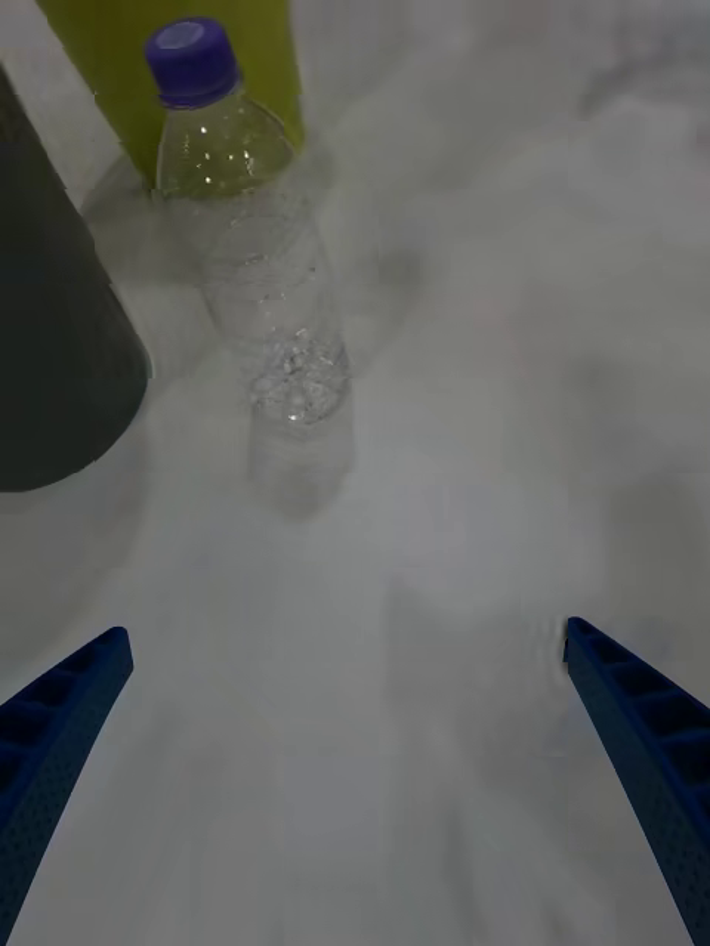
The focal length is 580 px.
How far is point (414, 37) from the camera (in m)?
0.57
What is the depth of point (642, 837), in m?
0.24
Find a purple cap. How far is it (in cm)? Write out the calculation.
Position in the image: (193, 61)
Edge pixels: (177, 20), (207, 104)
Size in pixels = √((207 − 177)² + (104 − 20)²) = 89 px
True size ≈ 3.3 cm
Distance = focal length × true size ÷ size in pixels = 580 × 3.3 ÷ 89 = 21.5 cm
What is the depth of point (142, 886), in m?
0.26
